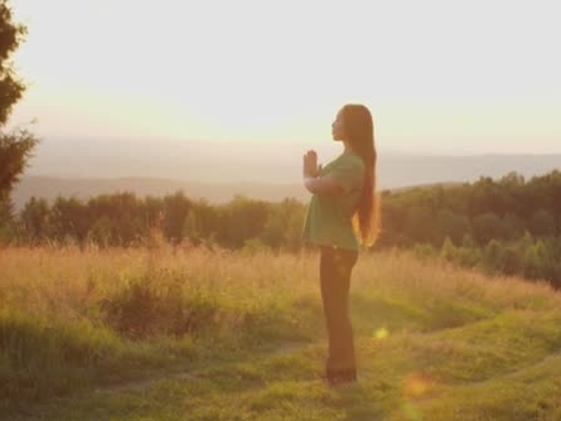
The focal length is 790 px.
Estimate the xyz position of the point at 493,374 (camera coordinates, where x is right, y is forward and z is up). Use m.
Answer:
(2.76, 10.20, -2.13)

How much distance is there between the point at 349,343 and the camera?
845 cm

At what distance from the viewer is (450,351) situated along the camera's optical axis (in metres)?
10.9

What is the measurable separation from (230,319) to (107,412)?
149 inches

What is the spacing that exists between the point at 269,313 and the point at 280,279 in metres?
3.06

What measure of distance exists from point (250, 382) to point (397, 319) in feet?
21.5

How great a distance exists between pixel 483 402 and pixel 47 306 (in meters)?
4.97

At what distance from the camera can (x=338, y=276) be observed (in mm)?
8209

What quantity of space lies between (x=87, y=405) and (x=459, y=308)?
420 inches

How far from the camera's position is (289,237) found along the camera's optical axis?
7327 cm

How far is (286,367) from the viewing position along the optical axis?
30.5 feet

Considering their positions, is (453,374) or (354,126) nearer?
(354,126)

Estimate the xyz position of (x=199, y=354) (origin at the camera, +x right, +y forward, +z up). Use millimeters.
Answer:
(-944, 9349, -1692)

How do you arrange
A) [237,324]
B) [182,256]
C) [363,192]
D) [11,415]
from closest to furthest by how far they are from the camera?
[11,415] → [363,192] → [237,324] → [182,256]

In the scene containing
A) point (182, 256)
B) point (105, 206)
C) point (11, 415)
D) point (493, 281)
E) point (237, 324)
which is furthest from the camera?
point (105, 206)

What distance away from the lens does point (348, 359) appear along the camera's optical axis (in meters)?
8.45

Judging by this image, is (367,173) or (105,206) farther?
(105,206)

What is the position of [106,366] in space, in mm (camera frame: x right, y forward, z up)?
(-1826, 8421, -1636)

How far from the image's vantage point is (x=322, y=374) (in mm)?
9105

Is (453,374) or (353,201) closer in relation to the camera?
(353,201)

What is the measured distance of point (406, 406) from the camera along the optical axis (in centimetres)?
782

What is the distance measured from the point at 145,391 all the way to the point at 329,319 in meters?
2.01

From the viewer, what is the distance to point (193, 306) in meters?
10.7
